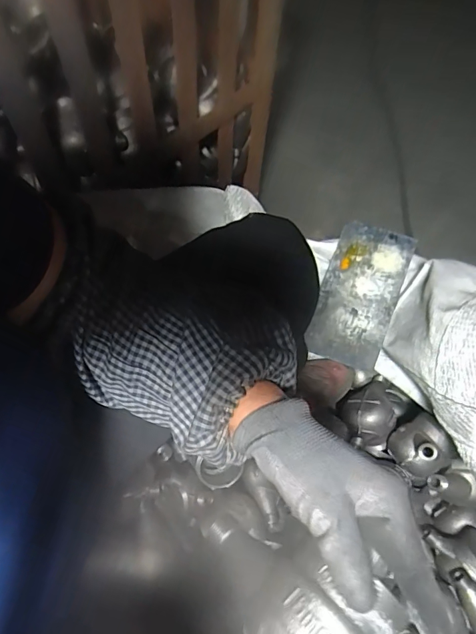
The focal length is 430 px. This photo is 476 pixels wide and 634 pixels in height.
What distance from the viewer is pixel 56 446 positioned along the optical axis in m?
0.265

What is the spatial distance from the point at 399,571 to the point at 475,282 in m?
0.486

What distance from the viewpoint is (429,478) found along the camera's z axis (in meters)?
0.636

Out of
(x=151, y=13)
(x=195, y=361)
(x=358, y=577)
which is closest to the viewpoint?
(x=358, y=577)

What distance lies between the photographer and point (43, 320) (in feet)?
0.892

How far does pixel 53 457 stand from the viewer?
26.1cm

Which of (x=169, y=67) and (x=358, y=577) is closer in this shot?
(x=358, y=577)

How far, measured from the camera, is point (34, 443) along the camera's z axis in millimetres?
236

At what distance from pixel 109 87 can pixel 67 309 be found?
1.936 feet

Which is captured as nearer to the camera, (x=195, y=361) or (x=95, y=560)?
(x=195, y=361)

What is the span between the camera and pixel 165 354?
11.27 inches

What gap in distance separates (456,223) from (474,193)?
0.293 ft

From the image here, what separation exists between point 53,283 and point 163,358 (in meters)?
0.084

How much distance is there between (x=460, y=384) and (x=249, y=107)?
644 millimetres

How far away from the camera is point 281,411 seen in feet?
0.856

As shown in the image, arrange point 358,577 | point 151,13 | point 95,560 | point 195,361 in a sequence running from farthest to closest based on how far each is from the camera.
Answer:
point 151,13 > point 95,560 > point 195,361 > point 358,577

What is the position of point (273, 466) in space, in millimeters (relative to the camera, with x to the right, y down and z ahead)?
(21, 90, 248)

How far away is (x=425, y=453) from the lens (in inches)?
23.54

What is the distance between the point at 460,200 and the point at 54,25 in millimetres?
1139

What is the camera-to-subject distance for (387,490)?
239 mm

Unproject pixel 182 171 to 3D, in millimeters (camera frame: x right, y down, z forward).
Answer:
(-110, -270, 857)

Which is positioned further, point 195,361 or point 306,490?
point 195,361

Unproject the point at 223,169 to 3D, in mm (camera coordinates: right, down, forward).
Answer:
(-37, -324, 1023)
